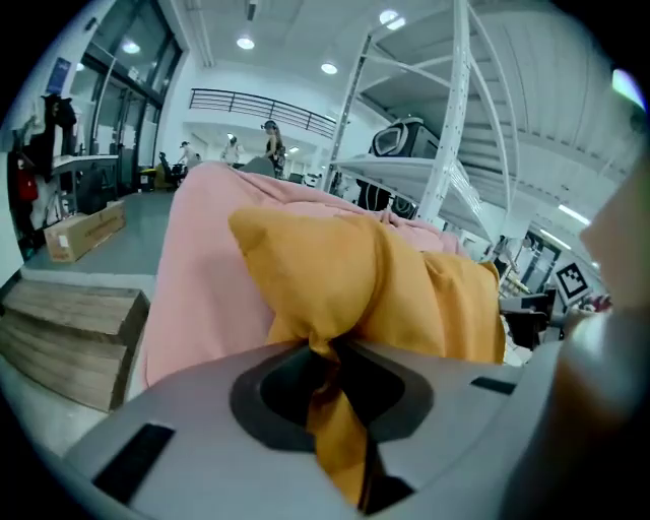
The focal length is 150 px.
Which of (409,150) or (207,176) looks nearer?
(207,176)

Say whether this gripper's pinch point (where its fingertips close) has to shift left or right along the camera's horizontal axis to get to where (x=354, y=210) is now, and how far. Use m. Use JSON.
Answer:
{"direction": "right", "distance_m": 0.042}

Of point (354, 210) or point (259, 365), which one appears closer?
point (259, 365)

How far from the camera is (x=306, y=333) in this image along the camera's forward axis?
0.300 feet

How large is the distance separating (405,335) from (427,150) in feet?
2.108

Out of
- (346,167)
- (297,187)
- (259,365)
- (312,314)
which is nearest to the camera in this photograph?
(259,365)

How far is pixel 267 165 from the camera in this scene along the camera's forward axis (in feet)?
5.110

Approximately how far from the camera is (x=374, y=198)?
0.988m

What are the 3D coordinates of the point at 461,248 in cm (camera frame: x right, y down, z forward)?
(38.4, -3.3, 35.0)

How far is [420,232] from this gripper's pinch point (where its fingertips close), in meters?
0.283

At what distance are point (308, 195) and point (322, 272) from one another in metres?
0.180

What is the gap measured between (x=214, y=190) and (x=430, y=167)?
1.471 feet

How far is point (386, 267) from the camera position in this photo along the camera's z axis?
0.097 metres

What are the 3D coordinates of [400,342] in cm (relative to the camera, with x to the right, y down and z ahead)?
(5.1, 5.7, 9.2)

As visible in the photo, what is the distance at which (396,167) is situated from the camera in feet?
1.393

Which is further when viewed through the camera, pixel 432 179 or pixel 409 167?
pixel 409 167

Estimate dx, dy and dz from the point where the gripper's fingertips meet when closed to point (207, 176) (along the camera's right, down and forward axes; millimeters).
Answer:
(-144, -150, 26)

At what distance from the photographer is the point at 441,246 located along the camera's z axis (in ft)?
1.046

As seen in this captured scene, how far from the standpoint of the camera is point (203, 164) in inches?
5.51

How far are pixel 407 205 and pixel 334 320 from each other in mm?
1390

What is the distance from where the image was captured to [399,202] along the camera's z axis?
3.838 feet

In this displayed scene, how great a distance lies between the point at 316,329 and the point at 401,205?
1375 millimetres

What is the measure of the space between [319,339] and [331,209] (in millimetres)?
191

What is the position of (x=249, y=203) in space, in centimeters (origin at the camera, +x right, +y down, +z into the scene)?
(-9.5, -7.0, 17.2)

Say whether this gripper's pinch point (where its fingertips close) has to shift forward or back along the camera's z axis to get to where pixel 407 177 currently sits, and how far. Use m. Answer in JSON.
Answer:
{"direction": "forward", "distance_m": 0.385}

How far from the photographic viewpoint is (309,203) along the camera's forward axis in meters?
0.223

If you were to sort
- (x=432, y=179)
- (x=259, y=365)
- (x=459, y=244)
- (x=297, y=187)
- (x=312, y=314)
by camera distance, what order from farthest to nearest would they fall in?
(x=459, y=244)
(x=432, y=179)
(x=297, y=187)
(x=312, y=314)
(x=259, y=365)
